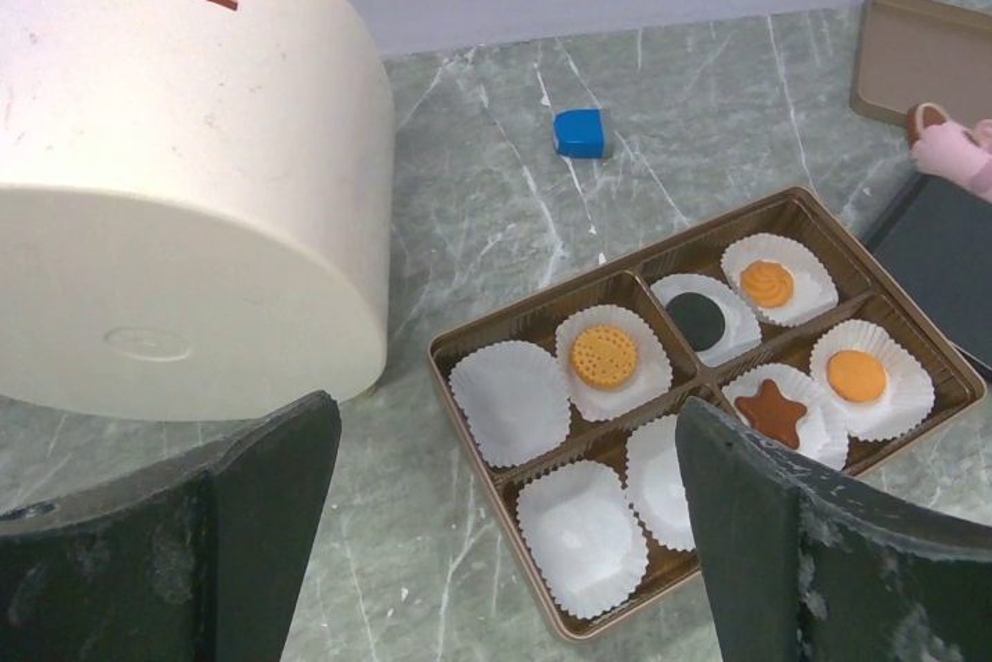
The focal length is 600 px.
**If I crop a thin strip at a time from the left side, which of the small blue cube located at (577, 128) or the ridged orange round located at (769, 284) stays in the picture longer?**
the ridged orange round

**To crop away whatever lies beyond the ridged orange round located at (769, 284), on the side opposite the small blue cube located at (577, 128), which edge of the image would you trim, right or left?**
right

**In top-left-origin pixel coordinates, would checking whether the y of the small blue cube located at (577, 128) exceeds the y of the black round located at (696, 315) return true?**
no

